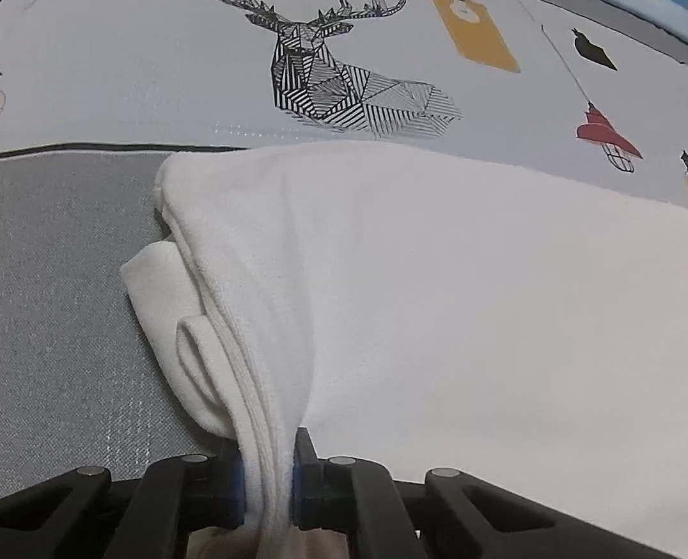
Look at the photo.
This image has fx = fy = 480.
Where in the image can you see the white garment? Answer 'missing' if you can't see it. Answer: (506, 330)
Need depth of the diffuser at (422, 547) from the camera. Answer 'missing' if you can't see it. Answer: missing
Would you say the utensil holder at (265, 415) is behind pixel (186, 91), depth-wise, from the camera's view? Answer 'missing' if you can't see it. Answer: missing
